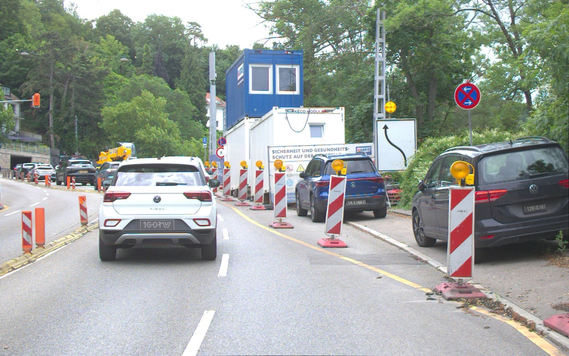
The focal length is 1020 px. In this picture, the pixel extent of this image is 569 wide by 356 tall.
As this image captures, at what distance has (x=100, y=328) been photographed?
9.41 m

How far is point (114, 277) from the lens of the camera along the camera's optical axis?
13239 millimetres

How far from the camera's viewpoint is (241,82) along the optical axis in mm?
45457

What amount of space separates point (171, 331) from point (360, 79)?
30309 mm

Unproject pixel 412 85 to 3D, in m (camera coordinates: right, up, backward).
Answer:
(5.25, 3.56, -40.91)

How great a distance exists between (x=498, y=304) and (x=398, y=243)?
7.72 meters

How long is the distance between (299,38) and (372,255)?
36.8m

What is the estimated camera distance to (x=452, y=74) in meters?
37.7

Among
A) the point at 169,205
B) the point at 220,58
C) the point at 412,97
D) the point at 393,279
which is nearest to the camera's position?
the point at 393,279

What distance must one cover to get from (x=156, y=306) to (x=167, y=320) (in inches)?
37.1

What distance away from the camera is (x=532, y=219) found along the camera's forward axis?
45.3ft

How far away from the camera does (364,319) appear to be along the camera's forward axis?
9.89m

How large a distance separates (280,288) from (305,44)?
115ft

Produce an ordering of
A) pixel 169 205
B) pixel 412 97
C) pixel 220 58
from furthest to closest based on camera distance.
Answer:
pixel 220 58
pixel 412 97
pixel 169 205

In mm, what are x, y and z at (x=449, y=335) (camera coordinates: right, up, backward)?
(1485, -1419, -9046)

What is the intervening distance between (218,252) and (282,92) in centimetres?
2730

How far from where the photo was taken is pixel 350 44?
45.4 metres

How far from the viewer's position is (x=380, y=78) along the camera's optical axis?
38.4 metres

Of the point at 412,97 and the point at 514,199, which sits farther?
the point at 412,97

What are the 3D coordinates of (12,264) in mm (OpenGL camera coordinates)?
(-3768, -1249, -14147)

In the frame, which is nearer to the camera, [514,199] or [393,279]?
[514,199]

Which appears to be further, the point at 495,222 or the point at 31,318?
the point at 495,222

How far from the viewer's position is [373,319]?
9.94m
